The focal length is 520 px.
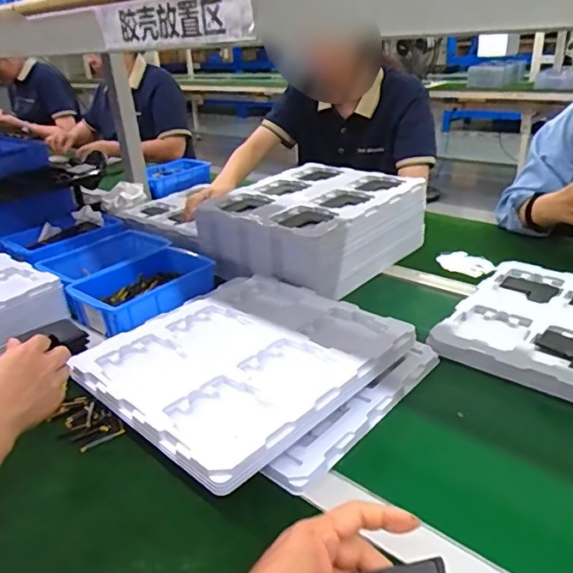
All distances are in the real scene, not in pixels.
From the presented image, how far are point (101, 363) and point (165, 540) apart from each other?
0.757 feet

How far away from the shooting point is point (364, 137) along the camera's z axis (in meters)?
1.261

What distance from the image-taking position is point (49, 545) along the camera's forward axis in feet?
1.418

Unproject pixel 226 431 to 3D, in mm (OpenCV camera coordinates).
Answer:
(-56, 138, 491)

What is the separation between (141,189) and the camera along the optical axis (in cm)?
120.5

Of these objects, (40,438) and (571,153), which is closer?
(40,438)

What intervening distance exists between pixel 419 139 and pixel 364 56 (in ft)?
0.715

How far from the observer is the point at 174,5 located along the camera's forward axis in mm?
416

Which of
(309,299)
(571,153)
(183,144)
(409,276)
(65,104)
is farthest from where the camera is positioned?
(65,104)

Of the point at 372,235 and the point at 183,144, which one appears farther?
the point at 183,144

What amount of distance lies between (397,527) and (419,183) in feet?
2.243

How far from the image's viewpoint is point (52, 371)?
1.728ft

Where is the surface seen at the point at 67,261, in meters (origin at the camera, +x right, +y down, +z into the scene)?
(-0.370, -0.043, 0.876)

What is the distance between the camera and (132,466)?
0.520 meters

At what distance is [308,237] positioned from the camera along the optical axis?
763 millimetres

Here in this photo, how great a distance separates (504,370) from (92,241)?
2.264 feet

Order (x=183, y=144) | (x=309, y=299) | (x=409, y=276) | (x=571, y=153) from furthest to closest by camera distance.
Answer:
(x=183, y=144) > (x=571, y=153) > (x=409, y=276) > (x=309, y=299)

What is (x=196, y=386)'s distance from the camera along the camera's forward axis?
1.813 feet

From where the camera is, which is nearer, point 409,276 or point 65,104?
point 409,276

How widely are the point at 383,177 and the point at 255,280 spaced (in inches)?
13.31

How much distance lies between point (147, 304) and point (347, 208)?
34.7 centimetres

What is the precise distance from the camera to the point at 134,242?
93.7cm

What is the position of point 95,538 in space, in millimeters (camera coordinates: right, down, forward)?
(-160, 211, 435)
